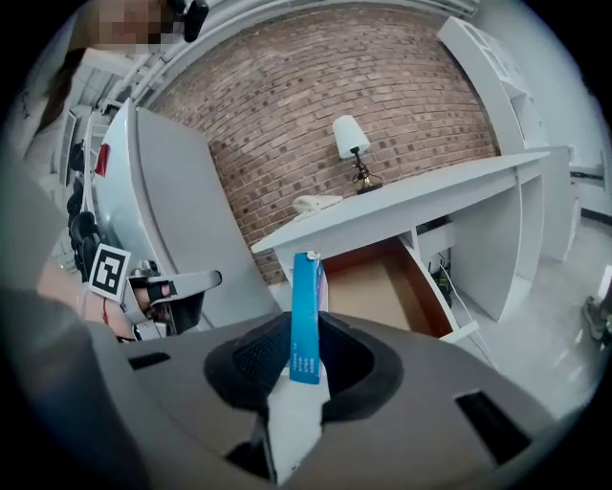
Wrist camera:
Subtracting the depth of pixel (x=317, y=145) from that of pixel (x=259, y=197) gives 119 mm.
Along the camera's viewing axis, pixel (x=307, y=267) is 114 mm out.
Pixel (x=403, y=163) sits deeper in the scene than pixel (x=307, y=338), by 580 mm.
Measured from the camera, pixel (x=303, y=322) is 100 mm away.
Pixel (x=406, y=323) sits 263 mm from the camera.
